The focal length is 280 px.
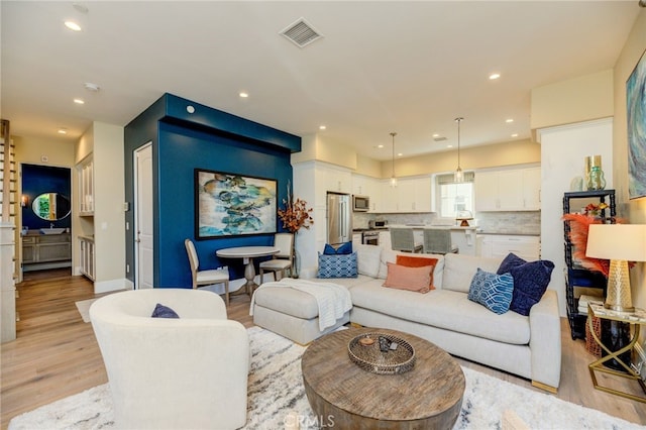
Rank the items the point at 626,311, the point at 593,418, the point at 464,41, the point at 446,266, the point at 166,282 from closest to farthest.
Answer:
the point at 593,418, the point at 626,311, the point at 464,41, the point at 446,266, the point at 166,282

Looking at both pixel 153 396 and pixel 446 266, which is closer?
pixel 153 396

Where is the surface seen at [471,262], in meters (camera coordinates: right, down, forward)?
(1.62, 0.52, 3.04)

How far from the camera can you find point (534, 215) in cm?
618

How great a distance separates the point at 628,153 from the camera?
2.50 meters

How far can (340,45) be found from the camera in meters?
2.67

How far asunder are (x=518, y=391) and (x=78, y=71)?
16.9ft

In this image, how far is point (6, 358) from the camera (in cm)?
257

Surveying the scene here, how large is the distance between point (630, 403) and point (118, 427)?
10.6 feet

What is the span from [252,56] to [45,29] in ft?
5.71

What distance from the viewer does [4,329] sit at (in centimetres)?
290

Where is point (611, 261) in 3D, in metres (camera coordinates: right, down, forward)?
(2.27, 0.37, 2.21)

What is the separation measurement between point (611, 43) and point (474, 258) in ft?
7.88

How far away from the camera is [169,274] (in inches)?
159

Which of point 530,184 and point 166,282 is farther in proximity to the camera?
point 530,184

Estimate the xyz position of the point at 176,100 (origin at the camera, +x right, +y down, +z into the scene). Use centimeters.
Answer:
(-198, -154, 378)

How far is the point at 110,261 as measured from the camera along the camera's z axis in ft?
16.3

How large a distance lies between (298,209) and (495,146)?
4674mm

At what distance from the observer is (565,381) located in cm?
218

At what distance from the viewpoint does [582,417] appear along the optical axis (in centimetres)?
175

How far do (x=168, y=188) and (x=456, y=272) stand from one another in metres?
3.96

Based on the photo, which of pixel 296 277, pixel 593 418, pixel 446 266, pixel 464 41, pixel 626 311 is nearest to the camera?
pixel 593 418

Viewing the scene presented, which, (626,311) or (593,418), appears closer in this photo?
(593,418)
